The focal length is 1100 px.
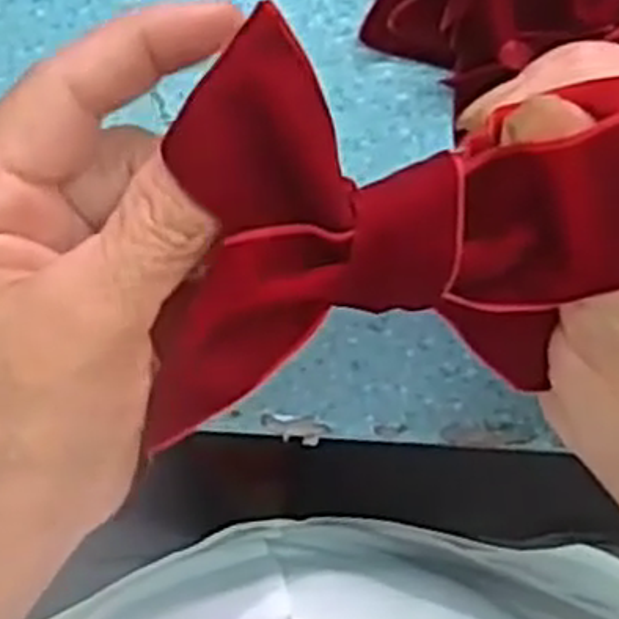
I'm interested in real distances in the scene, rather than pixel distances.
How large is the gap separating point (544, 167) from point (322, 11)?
12.2 cm

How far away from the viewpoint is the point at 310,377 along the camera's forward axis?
33.1cm

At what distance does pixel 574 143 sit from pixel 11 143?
11.4 centimetres

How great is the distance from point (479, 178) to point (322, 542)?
20.3cm

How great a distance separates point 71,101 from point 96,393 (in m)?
0.063

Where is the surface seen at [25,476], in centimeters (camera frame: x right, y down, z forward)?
(-5.9, 3.5, 22.3)

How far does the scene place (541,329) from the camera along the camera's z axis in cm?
26.2

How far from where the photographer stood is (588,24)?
0.990 ft

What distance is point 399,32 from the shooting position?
317 mm

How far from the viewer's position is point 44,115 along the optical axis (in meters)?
0.232

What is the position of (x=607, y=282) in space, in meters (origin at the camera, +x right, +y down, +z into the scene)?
(0.061, -0.005, 0.242)

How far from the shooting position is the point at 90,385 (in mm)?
225

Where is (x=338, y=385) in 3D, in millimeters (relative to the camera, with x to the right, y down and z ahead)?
(8, 23, 331)

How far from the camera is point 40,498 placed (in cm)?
22.6

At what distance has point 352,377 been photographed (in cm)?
33.1

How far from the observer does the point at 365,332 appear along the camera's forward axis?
333 millimetres
